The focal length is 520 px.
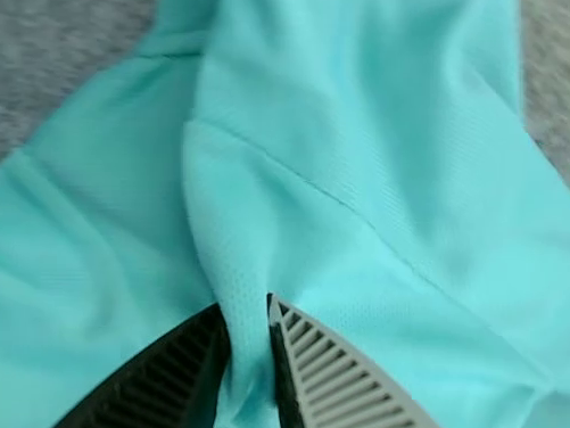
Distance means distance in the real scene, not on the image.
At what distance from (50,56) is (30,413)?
10.4cm

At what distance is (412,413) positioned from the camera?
0.087 meters

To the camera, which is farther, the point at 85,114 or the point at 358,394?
the point at 85,114

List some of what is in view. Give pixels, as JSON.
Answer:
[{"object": "teal shirt", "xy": [357, 133]}]

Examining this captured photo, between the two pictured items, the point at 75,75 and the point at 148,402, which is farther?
the point at 75,75

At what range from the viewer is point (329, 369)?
0.326 feet

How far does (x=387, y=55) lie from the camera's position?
15.7 centimetres

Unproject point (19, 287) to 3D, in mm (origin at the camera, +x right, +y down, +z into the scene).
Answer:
(-77, 21, 147)

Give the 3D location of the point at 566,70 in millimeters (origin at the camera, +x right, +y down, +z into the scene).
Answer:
(93, -48, 179)

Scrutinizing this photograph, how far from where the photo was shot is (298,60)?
0.468 feet

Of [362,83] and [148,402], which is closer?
[148,402]

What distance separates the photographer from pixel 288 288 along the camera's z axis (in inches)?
5.29

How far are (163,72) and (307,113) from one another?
0.157ft

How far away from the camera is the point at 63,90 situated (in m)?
0.153

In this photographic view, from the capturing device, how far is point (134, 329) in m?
0.150

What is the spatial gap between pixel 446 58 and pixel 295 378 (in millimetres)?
105

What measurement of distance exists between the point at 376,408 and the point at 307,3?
109 millimetres

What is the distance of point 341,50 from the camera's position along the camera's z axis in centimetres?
15.4
